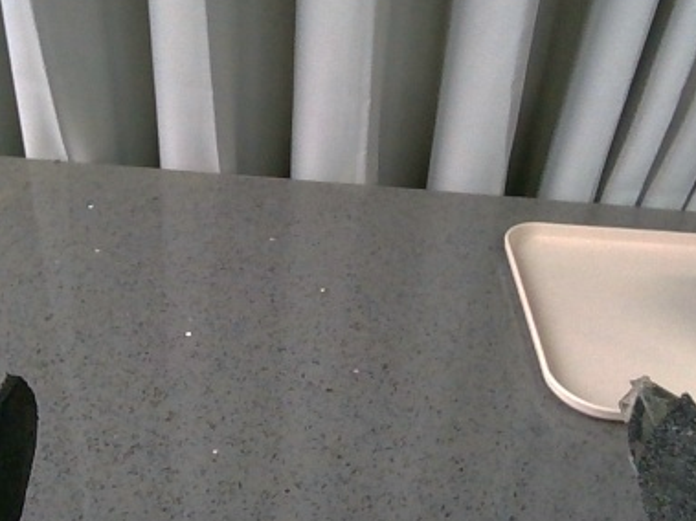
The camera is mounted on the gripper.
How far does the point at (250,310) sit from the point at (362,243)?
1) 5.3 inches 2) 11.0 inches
1

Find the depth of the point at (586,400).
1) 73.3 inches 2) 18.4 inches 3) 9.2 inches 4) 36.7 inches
2

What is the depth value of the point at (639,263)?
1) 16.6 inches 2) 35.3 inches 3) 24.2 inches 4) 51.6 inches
3

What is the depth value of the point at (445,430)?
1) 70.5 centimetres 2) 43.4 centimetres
2

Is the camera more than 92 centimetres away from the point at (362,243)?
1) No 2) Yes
1

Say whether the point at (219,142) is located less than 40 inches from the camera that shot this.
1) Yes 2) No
1

